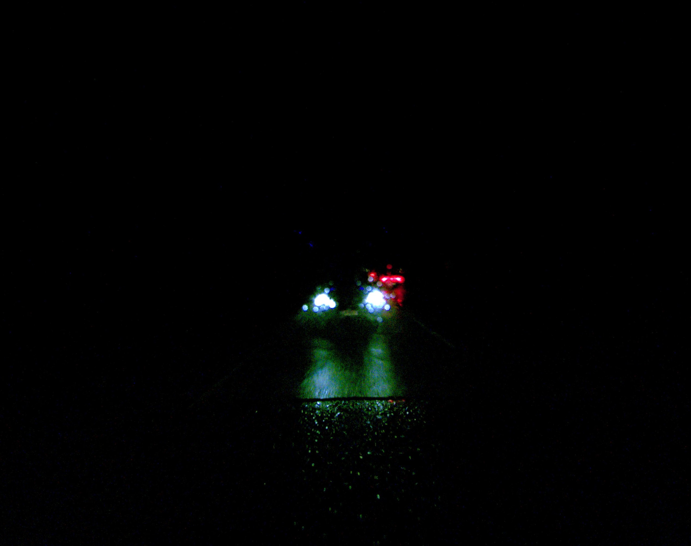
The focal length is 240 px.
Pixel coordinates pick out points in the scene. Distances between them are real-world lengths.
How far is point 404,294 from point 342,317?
10.9 m

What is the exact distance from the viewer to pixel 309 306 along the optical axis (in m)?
11.6

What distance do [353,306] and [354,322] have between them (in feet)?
1.42

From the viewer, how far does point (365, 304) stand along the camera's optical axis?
21.1 ft

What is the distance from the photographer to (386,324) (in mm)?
7624

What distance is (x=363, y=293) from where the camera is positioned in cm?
717

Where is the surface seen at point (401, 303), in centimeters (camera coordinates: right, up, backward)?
(283, -143, -1261)

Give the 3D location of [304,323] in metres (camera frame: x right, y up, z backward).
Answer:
(-1.41, -1.61, -8.14)

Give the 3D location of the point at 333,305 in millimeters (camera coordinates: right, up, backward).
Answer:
(-346, -784, -6415)

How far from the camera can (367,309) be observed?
639 centimetres

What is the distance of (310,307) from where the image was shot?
1114 centimetres

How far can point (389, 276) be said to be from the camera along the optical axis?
20212 mm

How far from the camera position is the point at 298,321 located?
851cm

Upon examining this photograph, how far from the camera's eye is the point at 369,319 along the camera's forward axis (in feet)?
21.2
